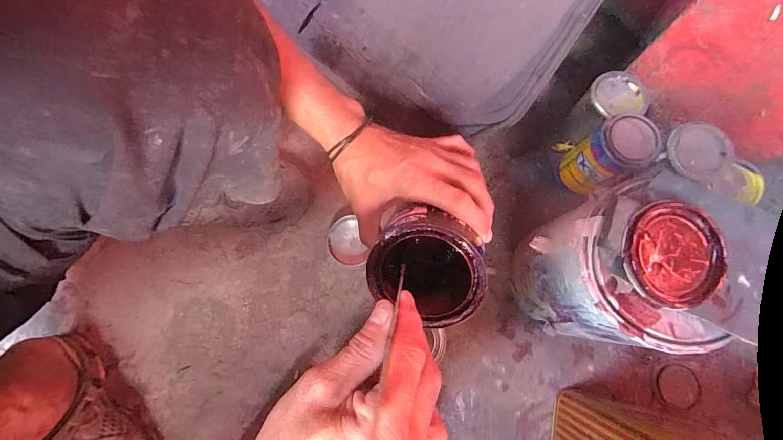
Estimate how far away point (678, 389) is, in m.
0.480
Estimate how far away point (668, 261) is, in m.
0.305
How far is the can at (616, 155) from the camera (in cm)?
49.7
